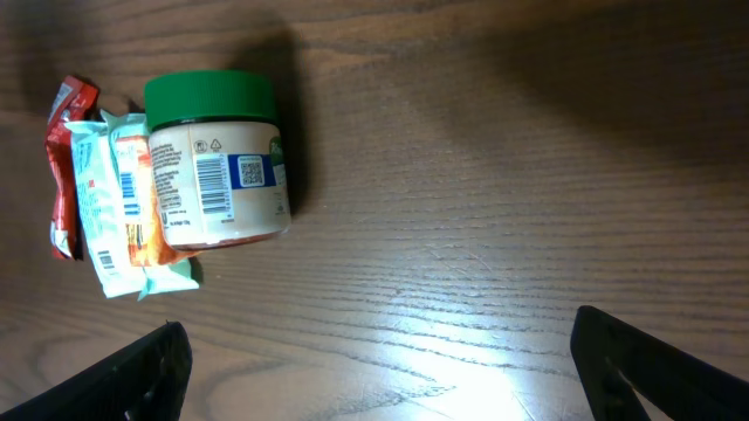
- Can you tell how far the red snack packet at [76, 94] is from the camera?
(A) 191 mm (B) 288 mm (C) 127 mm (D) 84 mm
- (B)
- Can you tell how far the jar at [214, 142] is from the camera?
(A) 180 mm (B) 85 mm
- (A)
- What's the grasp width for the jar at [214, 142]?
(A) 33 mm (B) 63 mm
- (B)
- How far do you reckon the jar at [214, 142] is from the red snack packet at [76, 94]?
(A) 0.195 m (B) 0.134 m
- (A)
